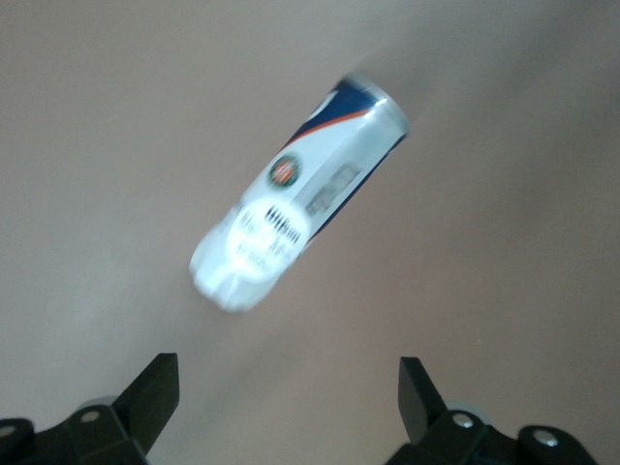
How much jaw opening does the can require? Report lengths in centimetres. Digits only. 6.8
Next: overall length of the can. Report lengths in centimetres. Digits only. 21.6
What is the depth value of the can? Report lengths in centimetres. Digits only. 28.6
